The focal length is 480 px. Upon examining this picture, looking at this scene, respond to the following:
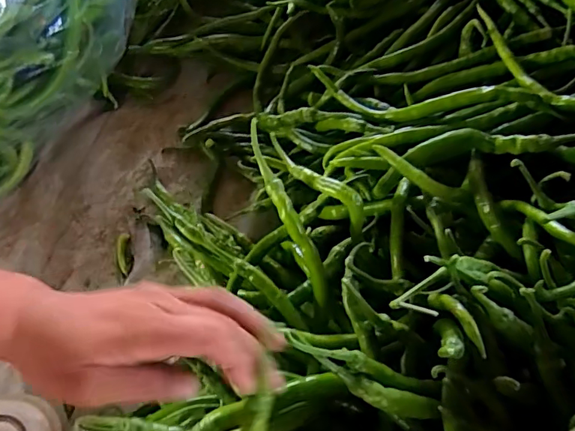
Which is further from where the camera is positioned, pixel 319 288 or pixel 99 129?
pixel 99 129

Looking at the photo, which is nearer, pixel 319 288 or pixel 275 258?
pixel 319 288

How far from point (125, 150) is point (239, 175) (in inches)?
5.98

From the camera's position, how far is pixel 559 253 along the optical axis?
39.7 centimetres

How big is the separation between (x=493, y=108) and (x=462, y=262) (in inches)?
8.07

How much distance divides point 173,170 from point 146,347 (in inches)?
15.43

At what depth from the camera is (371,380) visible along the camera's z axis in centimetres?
32.4

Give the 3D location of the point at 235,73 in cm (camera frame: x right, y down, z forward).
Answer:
(-7.1, -19.4, 66.1)

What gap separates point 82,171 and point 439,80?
440mm

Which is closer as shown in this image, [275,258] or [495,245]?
[495,245]

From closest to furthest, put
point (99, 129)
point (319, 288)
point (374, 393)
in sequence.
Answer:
1. point (374, 393)
2. point (319, 288)
3. point (99, 129)

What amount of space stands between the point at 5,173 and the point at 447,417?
0.526 meters

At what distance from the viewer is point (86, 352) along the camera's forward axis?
25.9 centimetres

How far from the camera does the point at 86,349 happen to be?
25.9cm

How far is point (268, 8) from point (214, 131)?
0.185 meters

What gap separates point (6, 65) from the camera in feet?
1.462

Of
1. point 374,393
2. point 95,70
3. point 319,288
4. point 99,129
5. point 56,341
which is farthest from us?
point 99,129

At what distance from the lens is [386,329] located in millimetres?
363

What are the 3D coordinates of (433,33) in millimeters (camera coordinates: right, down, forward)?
(166, -206, 548)

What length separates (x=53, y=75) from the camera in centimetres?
47.9

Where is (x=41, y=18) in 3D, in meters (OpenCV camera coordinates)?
(-0.220, -0.177, 0.433)

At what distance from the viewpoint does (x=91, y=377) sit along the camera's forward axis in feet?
0.855

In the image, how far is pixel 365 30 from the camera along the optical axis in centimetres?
58.2
